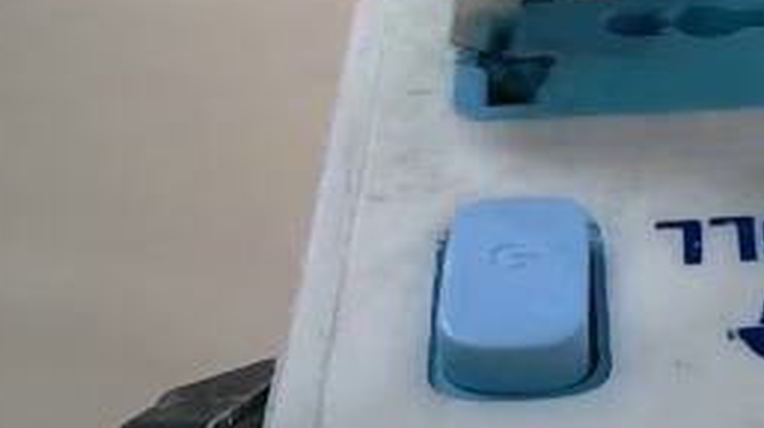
How wide is the small blue switch where the fingers would close on it, in centimeters? -> 1.0
Work out how far the small blue switch is from the camera's viewpoint. I need it in centimeters. -> 7.8
How far is the blue socket from me, looking through this camera, in centimeters? -> 10.7
